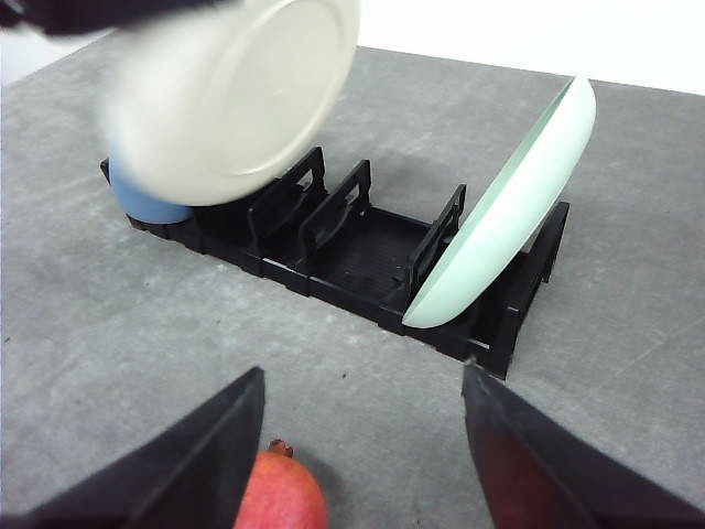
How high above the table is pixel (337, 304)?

0.0 centimetres

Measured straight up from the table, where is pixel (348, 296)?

1.7 centimetres

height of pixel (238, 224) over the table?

1.7 centimetres

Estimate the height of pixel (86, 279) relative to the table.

0.0 centimetres

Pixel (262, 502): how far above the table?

7.0 centimetres

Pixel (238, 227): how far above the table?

1.9 centimetres

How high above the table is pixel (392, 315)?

1.8 centimetres

